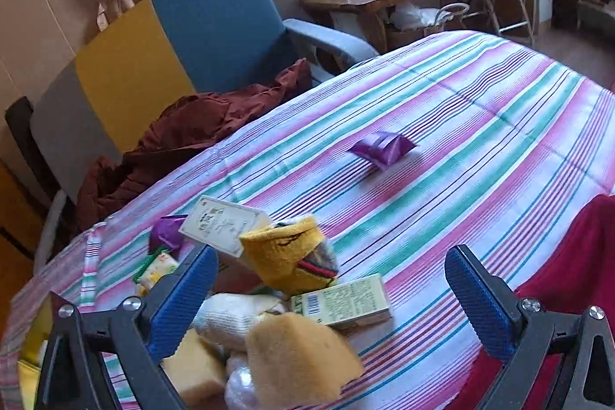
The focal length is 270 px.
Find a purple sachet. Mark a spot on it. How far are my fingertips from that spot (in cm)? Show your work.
Where the fingertips would meet: at (332, 240), depth ≈ 12.9 cm
Purple sachet: at (383, 149), depth ≈ 27.7 cm
Ahead = object depth − fingertip depth = 27.7 − 12.9 = 14.8 cm
Right of the fingertips ≈ 5.4 cm
Down from the fingertips ≈ -5.3 cm
Total distance = √(ahead² + right² + down²) = √(14.8² + 5.4² + (-5.3)²) = 16.6 cm
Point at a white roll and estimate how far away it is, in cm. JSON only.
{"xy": [229, 316], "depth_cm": 17.5}
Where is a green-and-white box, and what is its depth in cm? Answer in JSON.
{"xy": [345, 303], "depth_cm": 17.9}
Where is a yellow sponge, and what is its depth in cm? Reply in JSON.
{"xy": [300, 361], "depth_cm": 11.8}
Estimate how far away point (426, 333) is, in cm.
16.8
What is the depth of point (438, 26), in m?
0.859
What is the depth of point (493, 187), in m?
0.238
